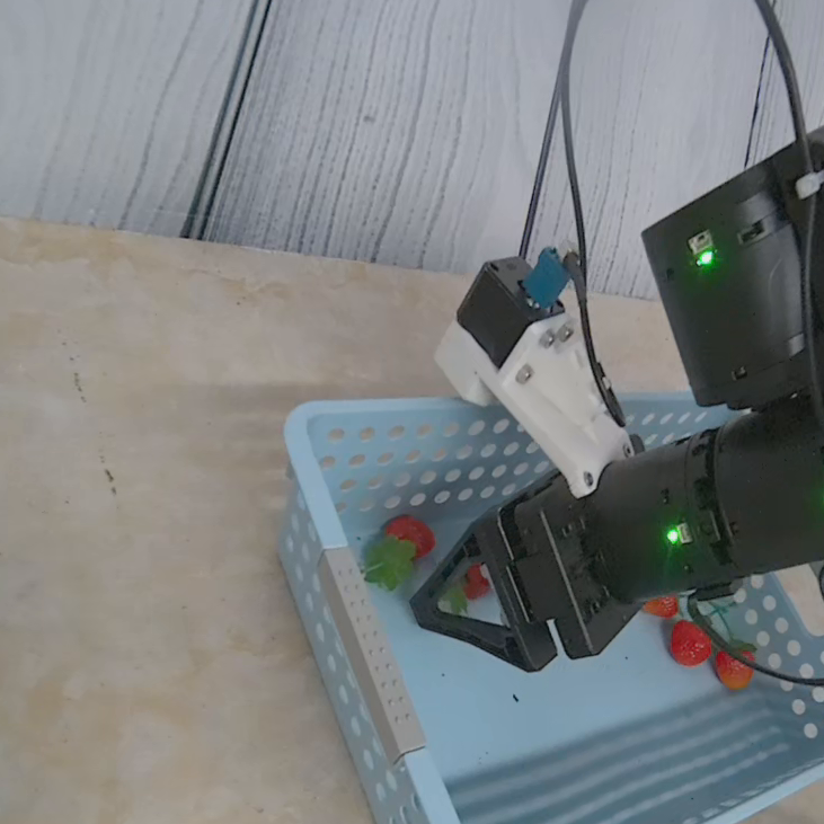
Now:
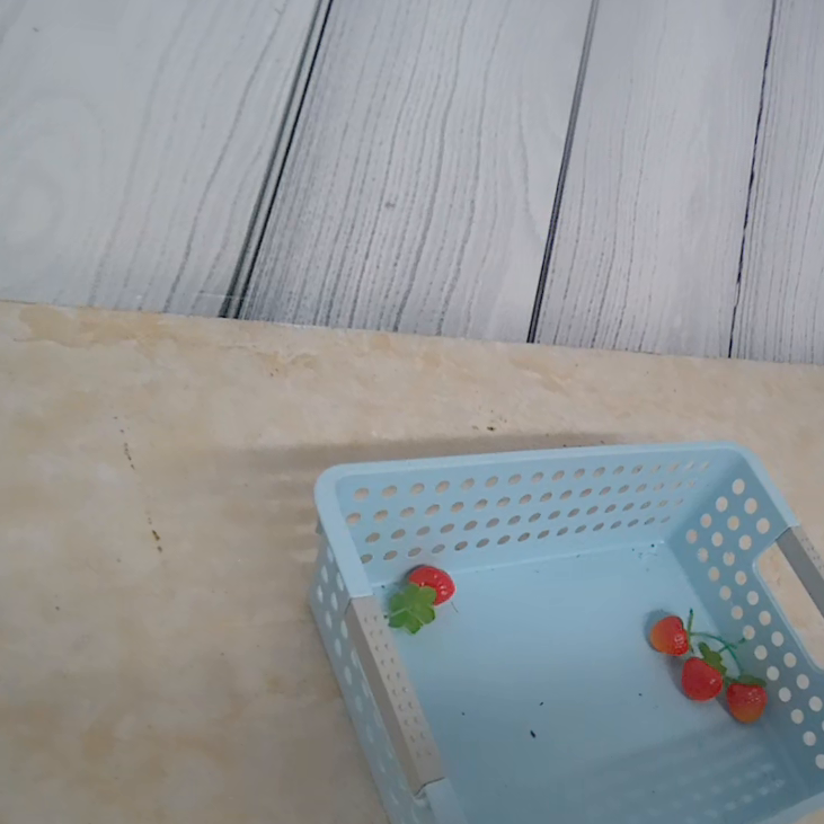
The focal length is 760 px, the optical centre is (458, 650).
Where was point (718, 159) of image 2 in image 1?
[722, 88]
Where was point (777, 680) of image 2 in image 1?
[767, 645]
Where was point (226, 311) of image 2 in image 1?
[188, 231]
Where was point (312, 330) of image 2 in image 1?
[283, 257]
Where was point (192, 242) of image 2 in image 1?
[151, 152]
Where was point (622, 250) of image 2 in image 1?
[618, 185]
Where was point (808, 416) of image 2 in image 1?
hidden
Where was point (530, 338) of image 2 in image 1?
hidden
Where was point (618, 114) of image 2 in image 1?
[619, 30]
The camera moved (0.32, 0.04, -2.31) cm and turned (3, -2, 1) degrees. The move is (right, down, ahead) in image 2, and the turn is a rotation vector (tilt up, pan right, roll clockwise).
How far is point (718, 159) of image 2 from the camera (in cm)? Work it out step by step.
In image 1: (722, 88)
Lens distortion: small, but non-square pixels can throw off triangulation
Depth by eye ≈ 54.5 cm
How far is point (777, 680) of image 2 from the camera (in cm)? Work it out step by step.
In image 1: (767, 645)
Lens distortion: small
With the camera's turn undone = (767, 645) rotated by (-3, 2, -1) degrees = (799, 679)
Parallax in x = 799 − 777 = 22 px
Pixels from centre = 799 − 458 = 341 px
Depth = (focal length × move right − pixels from centre × move ahead) / parallax = (760 × 0.32 − 341 × (-2.31)) / 22 = (243.2 − (-787.71)) / 22 = 1030.91 / 22 = 46.9 cm
